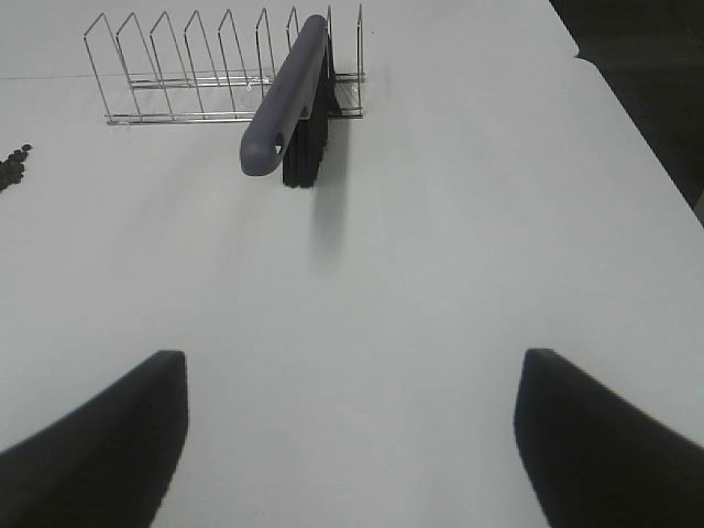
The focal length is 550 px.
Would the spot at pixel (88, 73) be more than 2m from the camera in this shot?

No.

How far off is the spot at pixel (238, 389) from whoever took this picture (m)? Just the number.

0.402

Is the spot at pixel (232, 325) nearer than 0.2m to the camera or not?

No.

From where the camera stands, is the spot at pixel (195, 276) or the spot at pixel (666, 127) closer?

spot at pixel (195, 276)

